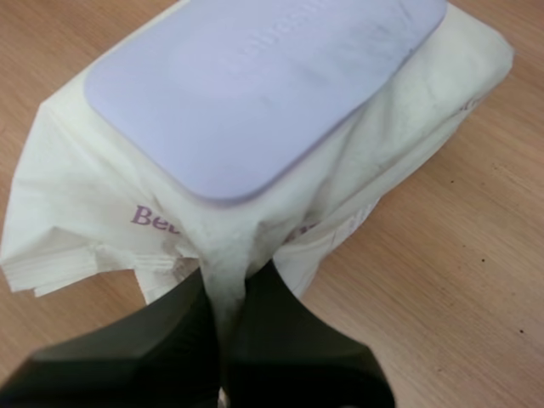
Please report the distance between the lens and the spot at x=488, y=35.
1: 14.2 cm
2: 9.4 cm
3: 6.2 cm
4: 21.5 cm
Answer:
1
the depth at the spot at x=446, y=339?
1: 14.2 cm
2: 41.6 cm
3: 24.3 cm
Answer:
1
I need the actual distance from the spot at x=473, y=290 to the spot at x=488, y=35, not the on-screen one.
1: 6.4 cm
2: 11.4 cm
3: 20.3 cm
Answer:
2
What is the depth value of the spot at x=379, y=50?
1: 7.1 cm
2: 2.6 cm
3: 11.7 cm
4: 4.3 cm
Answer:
3
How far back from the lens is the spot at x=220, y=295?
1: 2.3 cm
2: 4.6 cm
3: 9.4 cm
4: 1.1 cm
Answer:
3
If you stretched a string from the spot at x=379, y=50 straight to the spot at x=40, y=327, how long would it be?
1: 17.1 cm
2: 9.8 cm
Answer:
1
